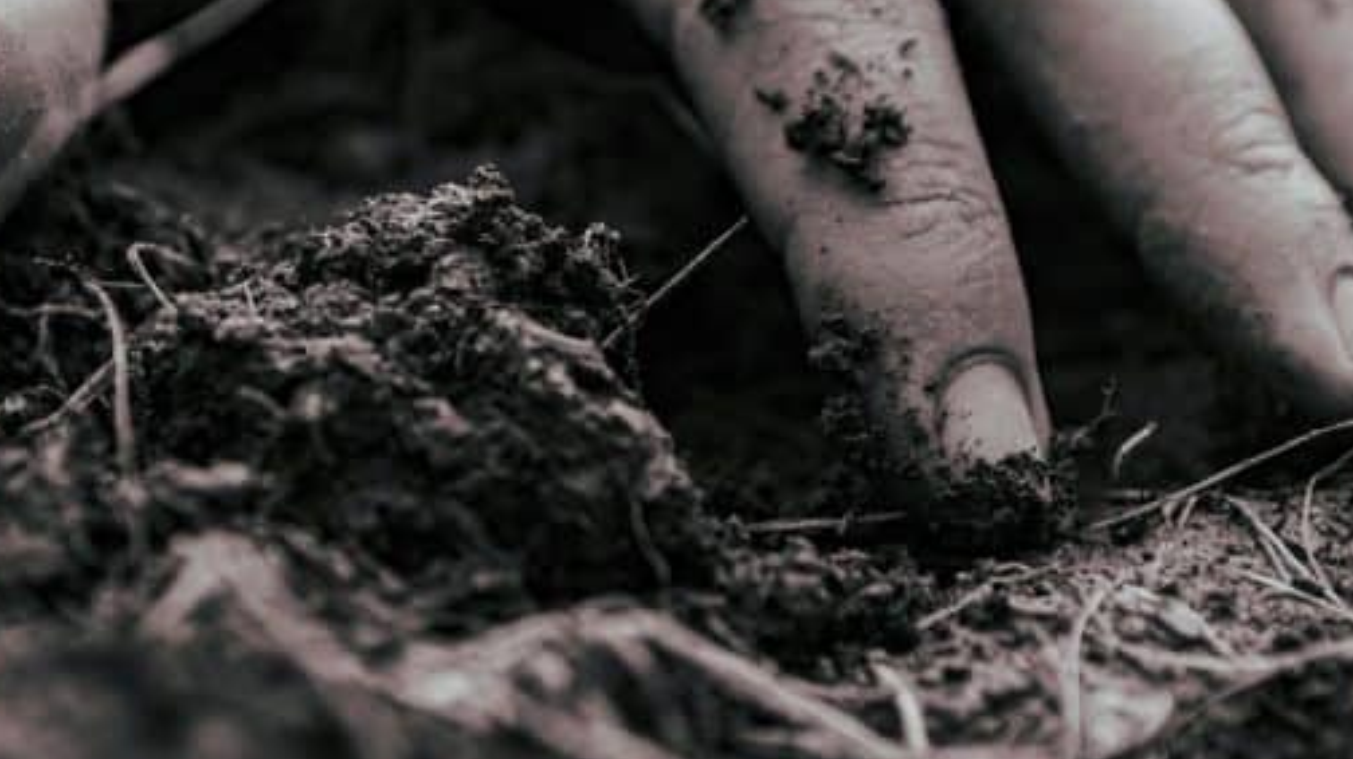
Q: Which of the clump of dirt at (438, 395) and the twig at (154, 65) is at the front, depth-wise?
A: The clump of dirt is closer.
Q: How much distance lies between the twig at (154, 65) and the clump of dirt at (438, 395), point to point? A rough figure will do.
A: About 3 inches.
